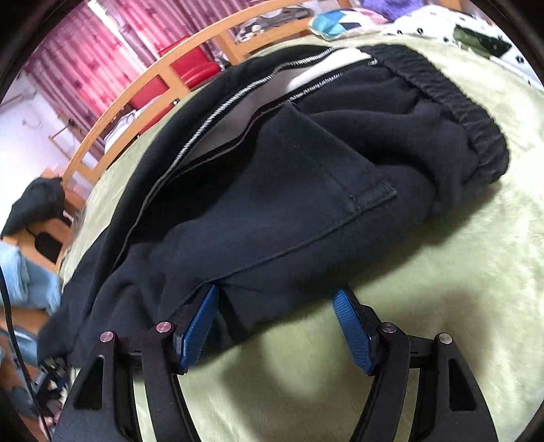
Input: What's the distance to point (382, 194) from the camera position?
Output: ~0.085 meters
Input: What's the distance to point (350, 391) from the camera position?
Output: ~0.080 meters
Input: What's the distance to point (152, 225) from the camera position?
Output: ~0.136 meters
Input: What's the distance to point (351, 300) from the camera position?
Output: ~0.091 meters
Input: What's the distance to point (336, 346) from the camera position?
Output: ~0.099 meters
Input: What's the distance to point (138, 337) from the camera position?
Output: ~0.064 meters
